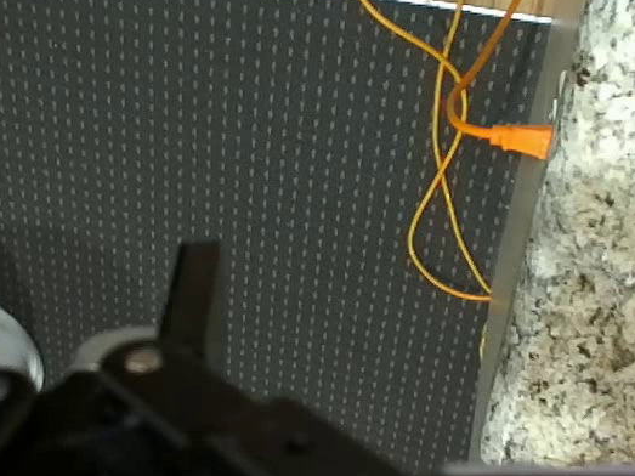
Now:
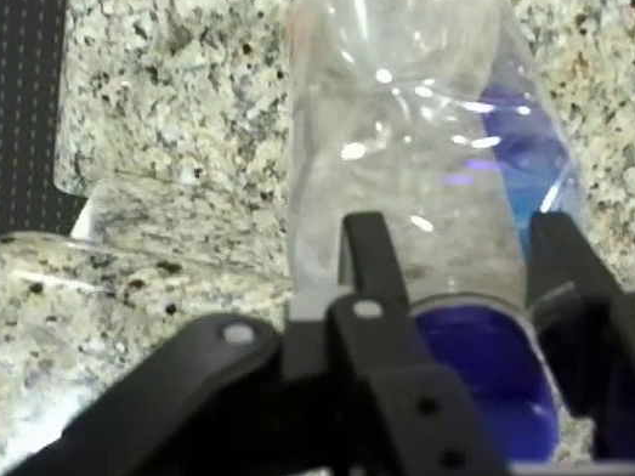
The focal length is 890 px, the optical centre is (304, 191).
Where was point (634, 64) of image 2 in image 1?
out of view
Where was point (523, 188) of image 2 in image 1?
out of view
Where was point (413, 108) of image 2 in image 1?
out of view
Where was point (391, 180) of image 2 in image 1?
out of view
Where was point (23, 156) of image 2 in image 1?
[326, 251]
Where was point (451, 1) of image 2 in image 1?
out of view
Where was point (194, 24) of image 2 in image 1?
out of view
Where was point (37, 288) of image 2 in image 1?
out of view
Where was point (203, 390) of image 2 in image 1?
on the gripper
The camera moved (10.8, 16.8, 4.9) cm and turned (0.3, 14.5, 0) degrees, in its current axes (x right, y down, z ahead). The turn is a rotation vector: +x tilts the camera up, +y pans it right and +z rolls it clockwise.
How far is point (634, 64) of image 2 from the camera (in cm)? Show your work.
In image 1: out of view, so can't triangulate
Depth by eye ~ 44.7 cm
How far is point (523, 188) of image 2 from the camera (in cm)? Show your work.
In image 1: out of view, so can't triangulate
Depth by eye ~ 17.3 cm
